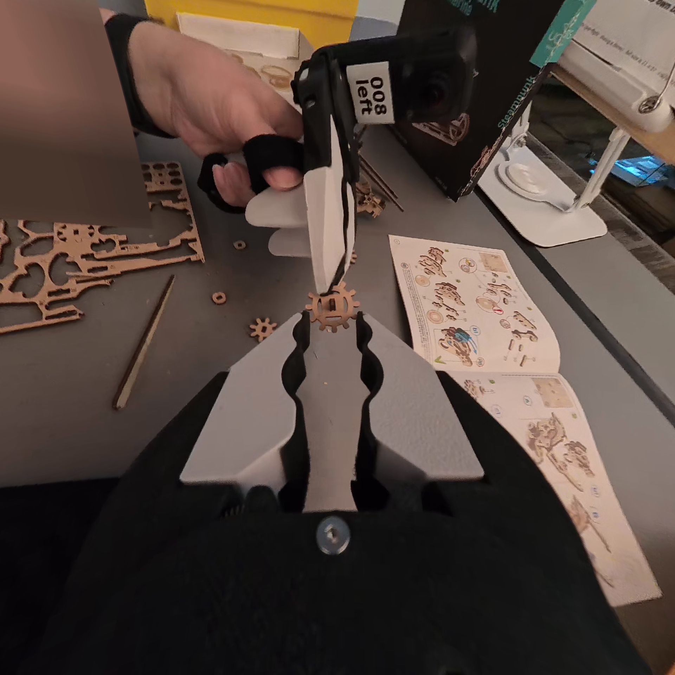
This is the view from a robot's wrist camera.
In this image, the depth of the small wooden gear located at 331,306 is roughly 15.7 centimeters.
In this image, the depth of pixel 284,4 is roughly 39.1 centimeters.
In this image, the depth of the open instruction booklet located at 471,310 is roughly 26.1 centimeters.
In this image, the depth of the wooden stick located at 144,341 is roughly 18.9 centimeters.
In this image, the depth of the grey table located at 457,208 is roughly 34.8 centimeters.
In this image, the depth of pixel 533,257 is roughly 33.3 centimeters.
